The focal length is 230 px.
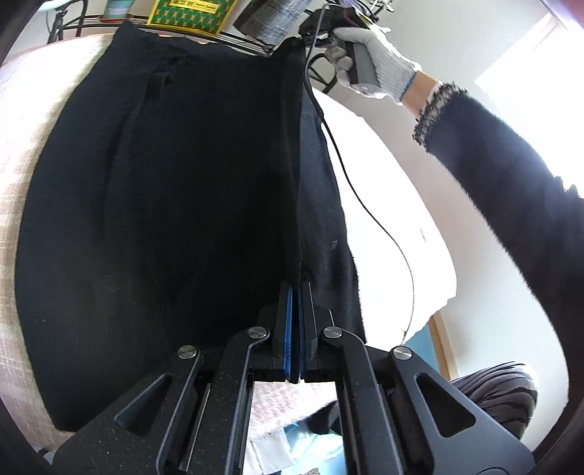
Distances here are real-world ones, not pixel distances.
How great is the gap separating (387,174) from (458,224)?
2.478ft

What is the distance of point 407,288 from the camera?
254 mm

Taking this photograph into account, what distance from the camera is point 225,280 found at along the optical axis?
12.3cm

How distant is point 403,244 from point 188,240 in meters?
0.288

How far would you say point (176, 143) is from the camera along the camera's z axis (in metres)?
0.148

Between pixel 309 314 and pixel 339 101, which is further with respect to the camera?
pixel 339 101

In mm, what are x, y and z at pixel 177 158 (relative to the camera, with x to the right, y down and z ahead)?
(-83, -54, 143)

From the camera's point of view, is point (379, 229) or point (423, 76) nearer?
point (423, 76)

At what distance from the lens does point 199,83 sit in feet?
0.605

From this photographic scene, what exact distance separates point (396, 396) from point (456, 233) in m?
1.136

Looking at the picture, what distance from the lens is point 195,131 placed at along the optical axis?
15.9 cm

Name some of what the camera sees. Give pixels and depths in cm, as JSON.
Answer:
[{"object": "black knit garment", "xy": [175, 205], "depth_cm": 13.1}]

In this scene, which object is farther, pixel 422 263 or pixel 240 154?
pixel 422 263

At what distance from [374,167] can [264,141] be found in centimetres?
29.0

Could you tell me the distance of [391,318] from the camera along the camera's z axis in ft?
0.683

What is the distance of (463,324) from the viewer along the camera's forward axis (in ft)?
2.672

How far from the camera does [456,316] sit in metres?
0.850

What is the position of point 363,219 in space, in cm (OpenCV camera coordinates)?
(8.8, -1.5, 26.6)
